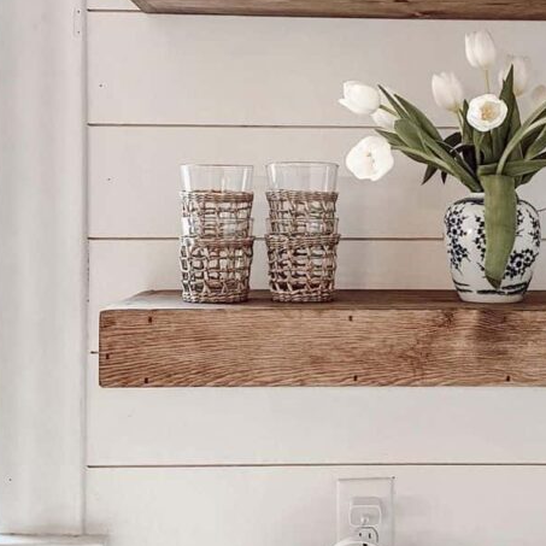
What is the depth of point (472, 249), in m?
1.069
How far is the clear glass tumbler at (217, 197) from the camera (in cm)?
106.3
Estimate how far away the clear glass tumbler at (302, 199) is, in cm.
106.7
